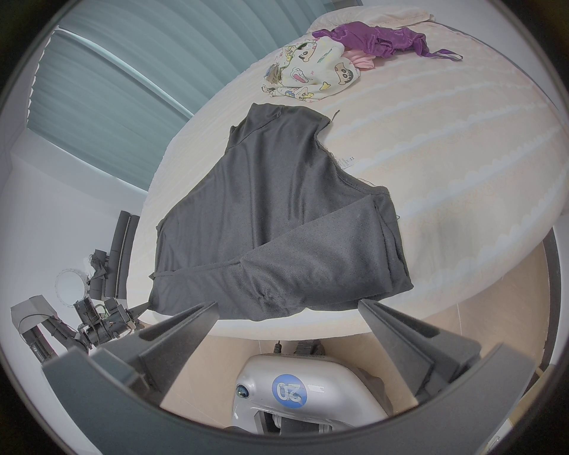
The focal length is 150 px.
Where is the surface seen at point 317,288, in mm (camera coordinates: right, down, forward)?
(31, 58, 138)

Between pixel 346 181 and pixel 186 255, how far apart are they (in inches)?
13.45

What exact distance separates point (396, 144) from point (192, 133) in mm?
977

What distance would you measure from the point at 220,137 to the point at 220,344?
1.030m

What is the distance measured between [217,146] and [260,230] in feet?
1.211

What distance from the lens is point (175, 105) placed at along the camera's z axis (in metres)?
1.078

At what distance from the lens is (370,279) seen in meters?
0.117

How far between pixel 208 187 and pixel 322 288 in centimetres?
33.8

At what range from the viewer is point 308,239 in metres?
0.165

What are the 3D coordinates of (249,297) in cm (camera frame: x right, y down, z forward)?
(-4.5, 8.9, 18.5)

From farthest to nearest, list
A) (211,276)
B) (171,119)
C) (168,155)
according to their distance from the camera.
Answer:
(171,119), (168,155), (211,276)

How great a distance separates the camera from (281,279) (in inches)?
6.16

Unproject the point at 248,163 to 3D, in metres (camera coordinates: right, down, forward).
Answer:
(-0.071, -0.126, 0.283)

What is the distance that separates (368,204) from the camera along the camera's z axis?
5.28 inches

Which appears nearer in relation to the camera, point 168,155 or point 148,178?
point 168,155

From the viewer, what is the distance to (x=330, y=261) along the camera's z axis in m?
0.144

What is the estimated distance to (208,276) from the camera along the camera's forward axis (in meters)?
0.242

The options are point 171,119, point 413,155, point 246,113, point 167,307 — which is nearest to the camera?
point 413,155

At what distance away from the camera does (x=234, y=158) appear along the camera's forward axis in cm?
31.5

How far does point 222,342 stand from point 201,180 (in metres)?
0.872

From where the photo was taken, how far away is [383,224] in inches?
4.99

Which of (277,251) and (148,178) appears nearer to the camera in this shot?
(277,251)

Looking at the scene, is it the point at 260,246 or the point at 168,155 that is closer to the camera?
the point at 260,246
